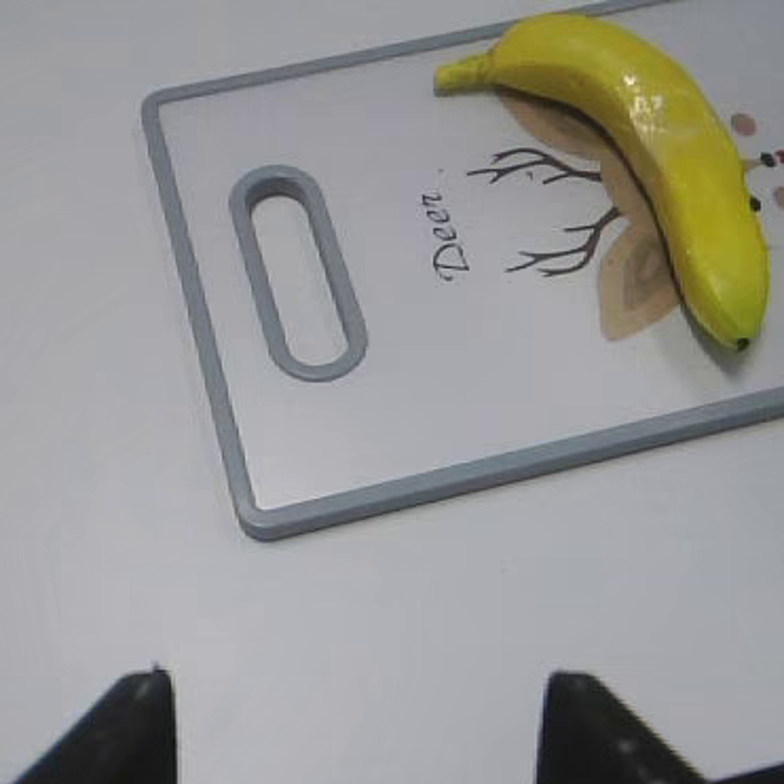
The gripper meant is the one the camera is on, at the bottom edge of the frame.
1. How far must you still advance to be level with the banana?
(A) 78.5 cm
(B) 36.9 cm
B
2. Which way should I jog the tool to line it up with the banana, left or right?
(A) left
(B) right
B
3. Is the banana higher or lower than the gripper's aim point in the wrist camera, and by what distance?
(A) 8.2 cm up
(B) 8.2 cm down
A
